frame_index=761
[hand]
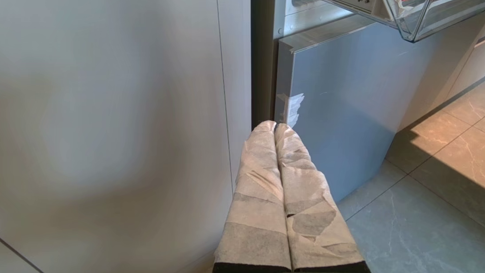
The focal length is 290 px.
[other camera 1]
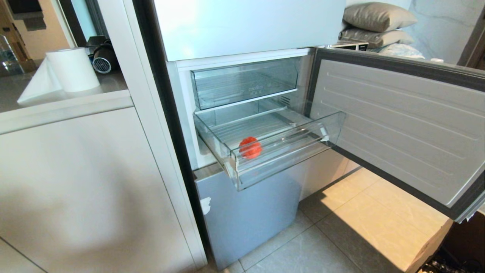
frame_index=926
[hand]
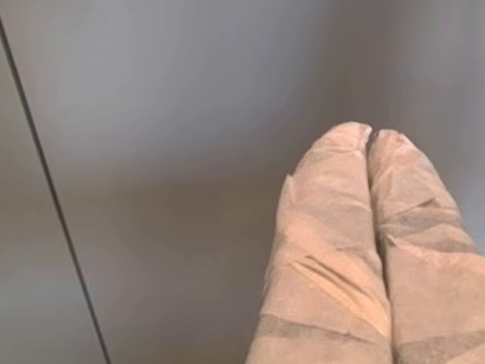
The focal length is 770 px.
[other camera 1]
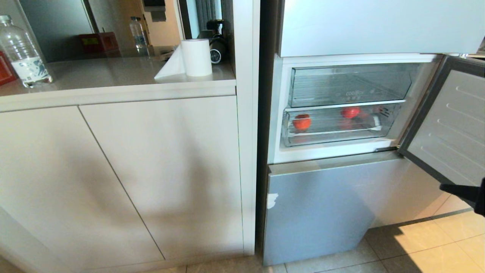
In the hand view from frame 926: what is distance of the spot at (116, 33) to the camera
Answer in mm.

I'd say 612 millimetres.

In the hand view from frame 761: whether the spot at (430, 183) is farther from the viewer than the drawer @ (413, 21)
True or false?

true

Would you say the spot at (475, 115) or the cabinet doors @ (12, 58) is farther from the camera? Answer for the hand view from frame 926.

The spot at (475, 115) is more distant.

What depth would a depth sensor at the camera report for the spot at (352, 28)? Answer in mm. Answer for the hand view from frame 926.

651 millimetres.

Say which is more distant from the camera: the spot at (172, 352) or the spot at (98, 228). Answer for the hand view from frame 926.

The spot at (172, 352) is further.

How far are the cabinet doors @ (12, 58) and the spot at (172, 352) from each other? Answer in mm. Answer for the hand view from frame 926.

They're about 435 millimetres apart.

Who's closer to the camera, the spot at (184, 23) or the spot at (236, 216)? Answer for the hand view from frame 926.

the spot at (184, 23)

